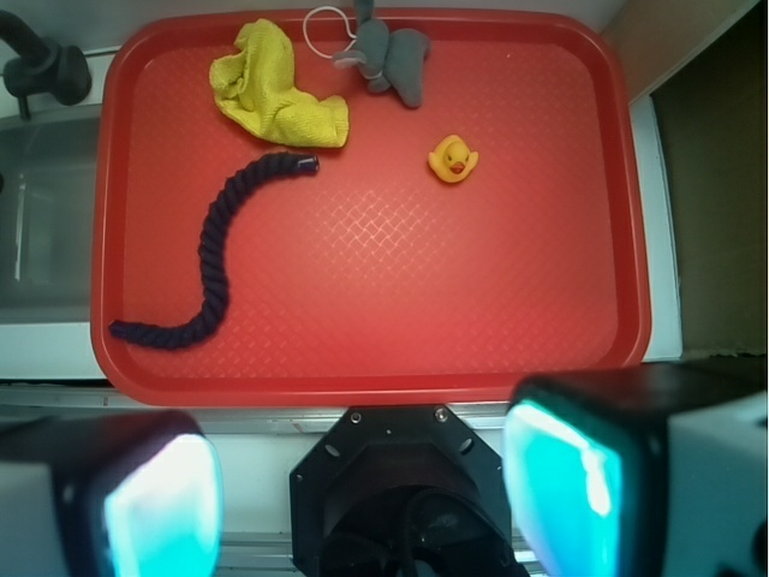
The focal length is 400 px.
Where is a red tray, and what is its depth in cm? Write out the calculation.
Pixel: (481, 289)
Endpoints: (95, 211), (639, 204)
Size in pixels = √((639 - 95)² + (211 - 204)²) = 544 px
Real size ≈ 42.7 cm
Distance = focal length × real size / size in pixels = 400 × 42.7 / 544 = 31.4 cm
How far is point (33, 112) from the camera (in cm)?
32.6
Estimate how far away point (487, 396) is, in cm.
28.6
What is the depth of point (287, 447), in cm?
30.3
